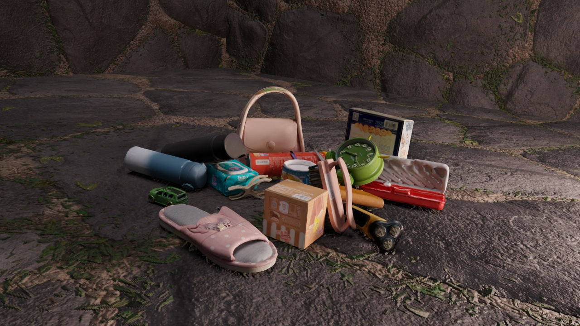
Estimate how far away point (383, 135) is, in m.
1.087
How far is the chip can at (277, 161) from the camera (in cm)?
108.0
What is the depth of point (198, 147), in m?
0.990
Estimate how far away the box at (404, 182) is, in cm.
99.5
